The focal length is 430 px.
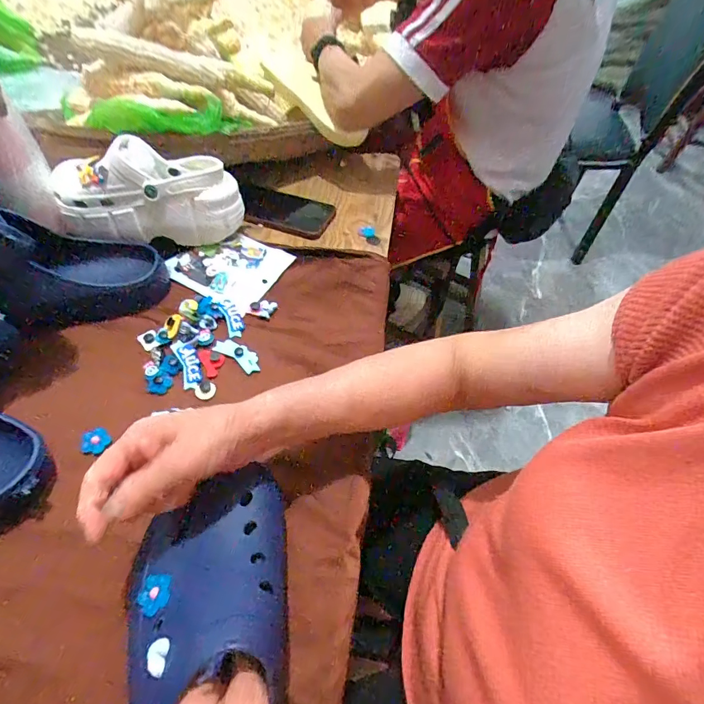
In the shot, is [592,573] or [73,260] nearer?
[592,573]

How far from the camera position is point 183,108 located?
21.12 inches

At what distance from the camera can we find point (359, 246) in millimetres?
590

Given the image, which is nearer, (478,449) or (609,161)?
(478,449)

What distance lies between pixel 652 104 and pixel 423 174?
1312 mm

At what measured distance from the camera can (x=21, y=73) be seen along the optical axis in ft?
2.658

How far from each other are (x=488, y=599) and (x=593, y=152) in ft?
4.494

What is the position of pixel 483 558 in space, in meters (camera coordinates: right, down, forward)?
(0.095, 0.148, 0.307)

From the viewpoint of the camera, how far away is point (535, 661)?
0.226m

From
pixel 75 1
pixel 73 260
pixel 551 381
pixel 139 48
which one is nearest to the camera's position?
pixel 551 381

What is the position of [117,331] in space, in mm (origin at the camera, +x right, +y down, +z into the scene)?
(-281, -24, 512)

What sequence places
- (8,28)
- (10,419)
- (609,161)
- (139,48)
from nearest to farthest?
(10,419)
(139,48)
(8,28)
(609,161)

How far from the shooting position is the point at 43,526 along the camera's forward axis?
0.374 m

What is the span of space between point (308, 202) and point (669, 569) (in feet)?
2.011

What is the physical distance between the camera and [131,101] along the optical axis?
522 mm

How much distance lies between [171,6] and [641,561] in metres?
0.758

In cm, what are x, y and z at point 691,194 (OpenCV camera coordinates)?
(172.1, -79.9, 216.6)

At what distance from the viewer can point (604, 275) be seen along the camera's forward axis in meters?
1.685

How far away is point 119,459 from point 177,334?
22.9 cm

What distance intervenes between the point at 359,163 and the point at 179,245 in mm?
330

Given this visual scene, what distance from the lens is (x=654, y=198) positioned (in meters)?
2.032

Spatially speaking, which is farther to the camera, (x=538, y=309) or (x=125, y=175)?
(x=538, y=309)

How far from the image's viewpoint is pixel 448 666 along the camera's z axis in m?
0.317
